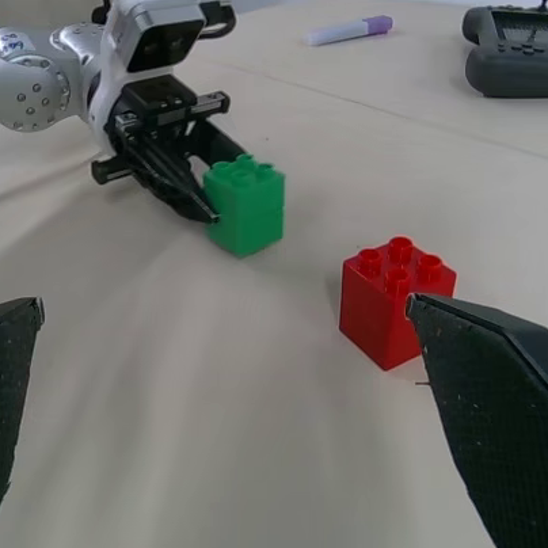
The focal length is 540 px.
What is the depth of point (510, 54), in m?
0.432
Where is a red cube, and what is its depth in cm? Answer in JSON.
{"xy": [380, 277], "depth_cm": 21.1}
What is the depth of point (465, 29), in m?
0.564
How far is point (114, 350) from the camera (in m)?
0.245
